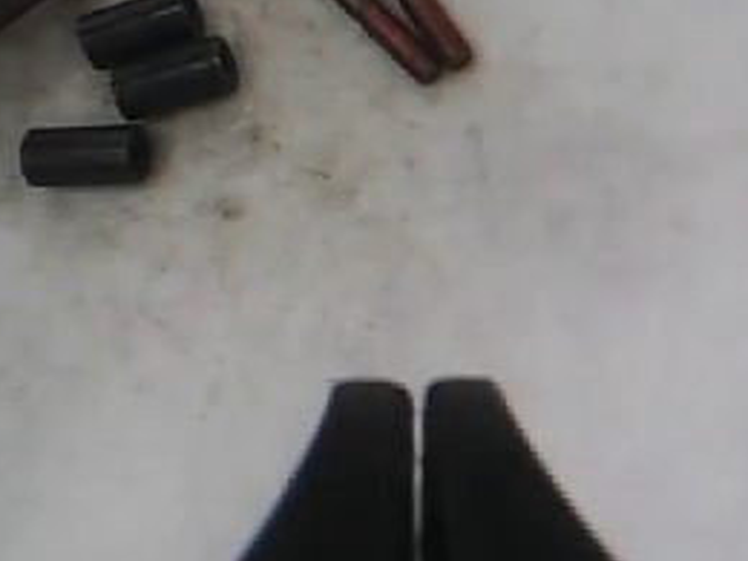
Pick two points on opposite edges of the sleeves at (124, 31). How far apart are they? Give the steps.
Actual size ≈ 3.8 cm
Endpoints: (81, 48), (200, 4)
Apparent size = √((200 - 81)² + (48 - 4)²) = 127 px
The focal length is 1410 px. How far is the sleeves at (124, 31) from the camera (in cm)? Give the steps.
Depth = focal length × actual size / apparent size = 1410 × 3.8 / 127 = 42.2 cm
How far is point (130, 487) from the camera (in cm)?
39.4
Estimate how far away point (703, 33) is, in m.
0.396
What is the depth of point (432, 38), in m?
0.404
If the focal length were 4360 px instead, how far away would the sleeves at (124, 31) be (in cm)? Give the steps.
Depth = focal length × actual size / apparent size = 4360 × 3.8 / 127 = 130.5 cm
